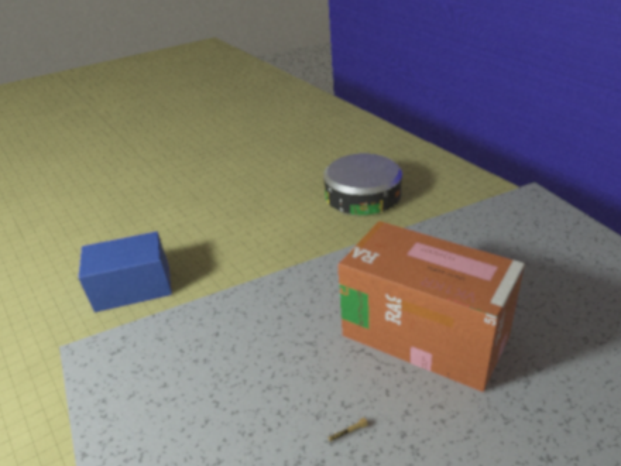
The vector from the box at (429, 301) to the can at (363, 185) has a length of 0.22 m.
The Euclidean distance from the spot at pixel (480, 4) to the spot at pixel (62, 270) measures 0.76 m.
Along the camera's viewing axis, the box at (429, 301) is 0.35 m out.
